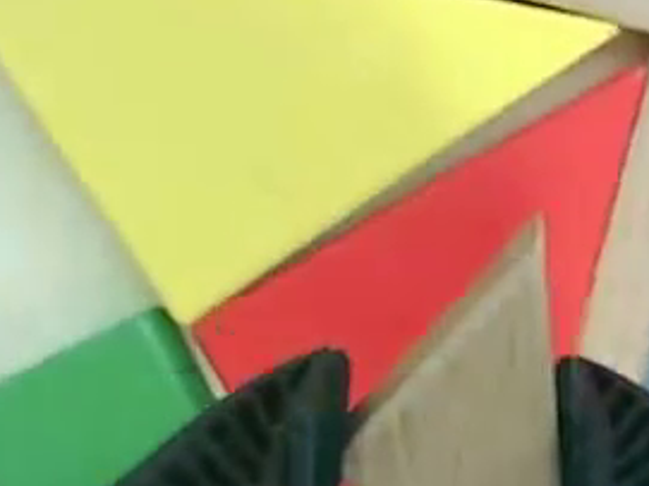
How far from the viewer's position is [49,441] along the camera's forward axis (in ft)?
0.497

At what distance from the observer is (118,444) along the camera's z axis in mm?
149

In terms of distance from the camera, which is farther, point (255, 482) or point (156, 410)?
point (156, 410)

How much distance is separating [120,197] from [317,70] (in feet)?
0.101

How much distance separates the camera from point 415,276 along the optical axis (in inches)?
5.43

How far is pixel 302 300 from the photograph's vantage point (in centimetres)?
14.1

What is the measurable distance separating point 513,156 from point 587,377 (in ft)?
0.098

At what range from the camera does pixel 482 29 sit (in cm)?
13.1

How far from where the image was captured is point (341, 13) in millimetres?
135

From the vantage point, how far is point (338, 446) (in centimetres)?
11.4

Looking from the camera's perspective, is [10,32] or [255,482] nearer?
[255,482]

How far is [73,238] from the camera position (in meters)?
0.154

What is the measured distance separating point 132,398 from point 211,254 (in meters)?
0.022

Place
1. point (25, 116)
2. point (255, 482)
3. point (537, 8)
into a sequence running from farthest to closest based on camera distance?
point (25, 116) > point (537, 8) > point (255, 482)

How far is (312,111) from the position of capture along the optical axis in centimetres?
13.7

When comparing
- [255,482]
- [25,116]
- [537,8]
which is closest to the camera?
[255,482]

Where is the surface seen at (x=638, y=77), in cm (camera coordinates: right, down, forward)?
(3.8, -2.0, 12.8)

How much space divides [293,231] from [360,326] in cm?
1.5

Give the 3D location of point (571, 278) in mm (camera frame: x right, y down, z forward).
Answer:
(31, 5, 134)

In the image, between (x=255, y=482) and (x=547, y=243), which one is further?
(x=547, y=243)

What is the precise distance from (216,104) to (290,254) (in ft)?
0.071

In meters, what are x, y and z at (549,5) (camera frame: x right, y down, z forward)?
(0.028, -0.030, 0.132)

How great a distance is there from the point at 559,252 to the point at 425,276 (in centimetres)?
1.7
